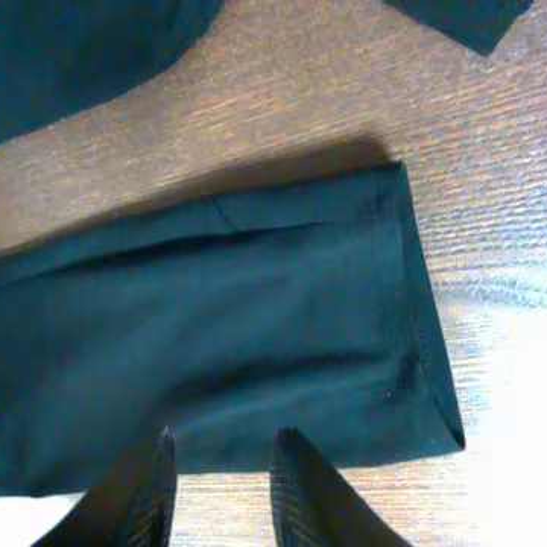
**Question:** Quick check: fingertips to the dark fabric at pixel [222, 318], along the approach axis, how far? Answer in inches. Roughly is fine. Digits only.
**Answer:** 5

